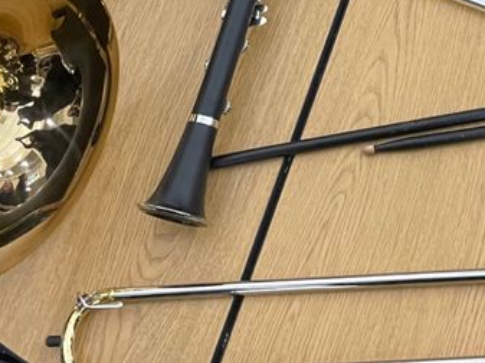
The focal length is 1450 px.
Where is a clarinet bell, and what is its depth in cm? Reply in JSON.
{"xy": [184, 179], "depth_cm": 159.8}
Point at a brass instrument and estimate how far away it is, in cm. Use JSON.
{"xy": [469, 277], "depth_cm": 157.5}
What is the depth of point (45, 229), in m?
1.602
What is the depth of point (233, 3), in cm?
167.5
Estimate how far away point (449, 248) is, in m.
1.599
